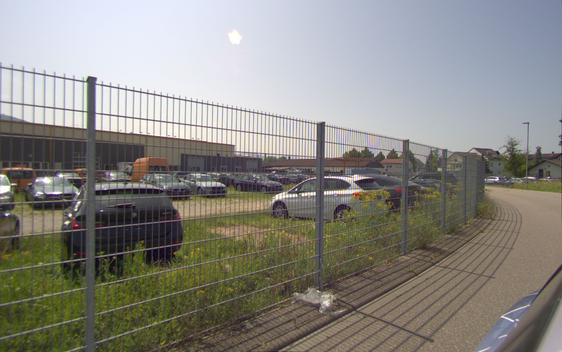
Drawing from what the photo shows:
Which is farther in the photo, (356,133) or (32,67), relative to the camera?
(356,133)

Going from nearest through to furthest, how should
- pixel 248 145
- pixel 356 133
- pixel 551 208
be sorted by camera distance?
pixel 248 145, pixel 356 133, pixel 551 208

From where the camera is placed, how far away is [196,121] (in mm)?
2521

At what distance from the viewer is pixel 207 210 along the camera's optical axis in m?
13.4

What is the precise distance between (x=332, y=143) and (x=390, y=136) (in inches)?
64.8

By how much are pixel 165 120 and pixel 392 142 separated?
383cm

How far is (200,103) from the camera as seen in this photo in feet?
8.40

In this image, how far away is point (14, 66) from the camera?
1769 millimetres

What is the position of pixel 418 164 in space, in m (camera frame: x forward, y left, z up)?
(5.74, -2.78, 0.15)

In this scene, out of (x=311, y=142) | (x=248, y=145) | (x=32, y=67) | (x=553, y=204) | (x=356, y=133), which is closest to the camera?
(x=32, y=67)

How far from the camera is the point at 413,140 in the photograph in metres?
5.58

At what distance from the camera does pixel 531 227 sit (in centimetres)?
861

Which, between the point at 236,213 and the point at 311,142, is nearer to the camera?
the point at 311,142

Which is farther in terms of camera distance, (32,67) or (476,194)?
(476,194)

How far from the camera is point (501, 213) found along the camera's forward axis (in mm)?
11904

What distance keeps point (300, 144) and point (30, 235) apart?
7618 mm

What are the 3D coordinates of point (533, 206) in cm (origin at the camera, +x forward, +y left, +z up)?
(1477, -1302, -163)

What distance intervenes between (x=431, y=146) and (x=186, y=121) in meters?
5.53

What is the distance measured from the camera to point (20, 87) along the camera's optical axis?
1.81m

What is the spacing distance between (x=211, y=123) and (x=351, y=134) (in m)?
2.26

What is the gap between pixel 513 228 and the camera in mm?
8460

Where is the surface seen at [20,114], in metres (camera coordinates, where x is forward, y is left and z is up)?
(1.81, 1.60, 0.35)

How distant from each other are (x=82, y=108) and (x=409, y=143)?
5.07 m
